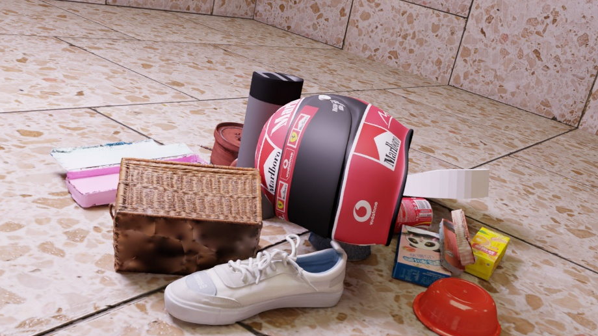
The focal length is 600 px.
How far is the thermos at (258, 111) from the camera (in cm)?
99.6
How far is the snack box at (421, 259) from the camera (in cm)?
98.7
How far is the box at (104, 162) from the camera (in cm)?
100.6
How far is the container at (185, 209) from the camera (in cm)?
80.0
